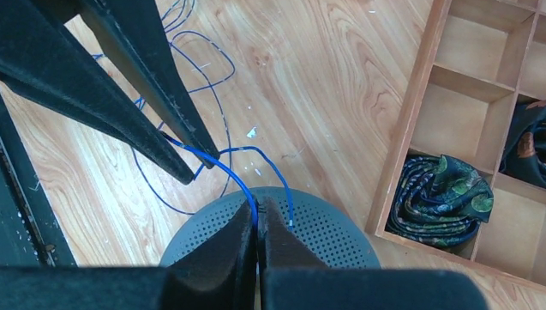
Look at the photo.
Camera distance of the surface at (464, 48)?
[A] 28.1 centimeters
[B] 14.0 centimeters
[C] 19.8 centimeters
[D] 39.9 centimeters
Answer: [D] 39.9 centimeters
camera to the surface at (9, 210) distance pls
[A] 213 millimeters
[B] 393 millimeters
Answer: [B] 393 millimeters
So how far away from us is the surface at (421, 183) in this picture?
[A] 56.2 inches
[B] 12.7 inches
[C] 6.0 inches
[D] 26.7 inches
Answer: [B] 12.7 inches
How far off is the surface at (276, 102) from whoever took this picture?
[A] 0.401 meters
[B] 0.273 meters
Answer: [A] 0.401 meters
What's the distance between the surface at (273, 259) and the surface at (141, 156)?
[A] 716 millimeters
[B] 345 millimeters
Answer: [B] 345 millimeters
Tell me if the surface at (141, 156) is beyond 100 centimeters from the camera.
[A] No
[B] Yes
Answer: [A] No
